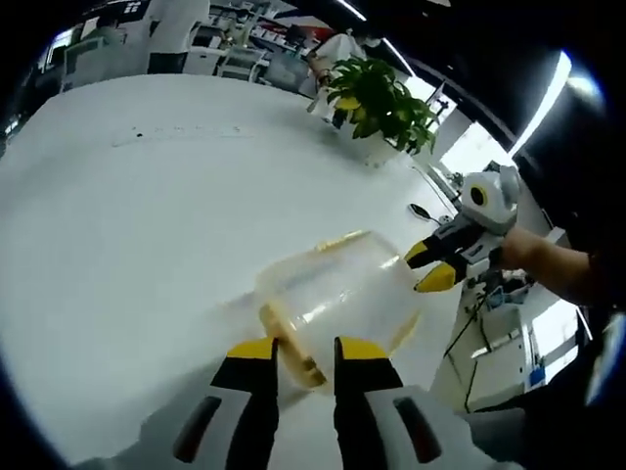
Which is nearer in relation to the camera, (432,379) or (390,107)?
(432,379)

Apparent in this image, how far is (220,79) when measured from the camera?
0.591 m

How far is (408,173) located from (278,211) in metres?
0.934

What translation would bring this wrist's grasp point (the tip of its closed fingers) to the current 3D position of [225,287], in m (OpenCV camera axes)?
(-0.078, -0.007, 0.059)

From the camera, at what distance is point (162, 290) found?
147mm

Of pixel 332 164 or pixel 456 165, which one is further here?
pixel 456 165

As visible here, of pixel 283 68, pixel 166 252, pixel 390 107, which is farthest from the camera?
pixel 283 68

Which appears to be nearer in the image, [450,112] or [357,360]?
[357,360]

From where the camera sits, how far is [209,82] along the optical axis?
20.49 inches

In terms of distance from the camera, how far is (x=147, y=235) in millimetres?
164

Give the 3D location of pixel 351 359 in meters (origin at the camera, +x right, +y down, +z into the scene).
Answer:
(0.019, 0.055, 0.084)

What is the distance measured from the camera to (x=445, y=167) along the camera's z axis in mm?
4195

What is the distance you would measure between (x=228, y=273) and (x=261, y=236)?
2.64 inches

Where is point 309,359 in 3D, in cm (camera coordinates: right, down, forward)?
(0.0, 6.7, 10.4)

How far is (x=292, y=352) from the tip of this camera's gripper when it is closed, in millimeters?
23

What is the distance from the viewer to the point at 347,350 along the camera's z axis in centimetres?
9.3

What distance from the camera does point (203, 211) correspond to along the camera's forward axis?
22.0 centimetres

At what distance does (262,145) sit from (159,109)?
0.271 m

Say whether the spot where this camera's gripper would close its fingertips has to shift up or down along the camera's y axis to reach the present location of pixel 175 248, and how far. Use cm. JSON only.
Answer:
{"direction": "up", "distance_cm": 4.4}

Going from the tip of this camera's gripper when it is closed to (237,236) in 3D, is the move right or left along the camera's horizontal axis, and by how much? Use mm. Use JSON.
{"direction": "left", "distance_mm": 80}

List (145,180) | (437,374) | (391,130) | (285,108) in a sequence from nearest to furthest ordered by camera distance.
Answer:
(145,180), (391,130), (285,108), (437,374)

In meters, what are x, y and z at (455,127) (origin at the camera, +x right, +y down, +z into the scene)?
(3.682, -2.885, 3.665)

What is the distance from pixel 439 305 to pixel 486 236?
0.790 ft

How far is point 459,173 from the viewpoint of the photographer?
310.7 centimetres

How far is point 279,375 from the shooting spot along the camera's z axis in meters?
0.157

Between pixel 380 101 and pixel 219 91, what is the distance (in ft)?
1.625

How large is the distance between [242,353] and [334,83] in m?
0.681
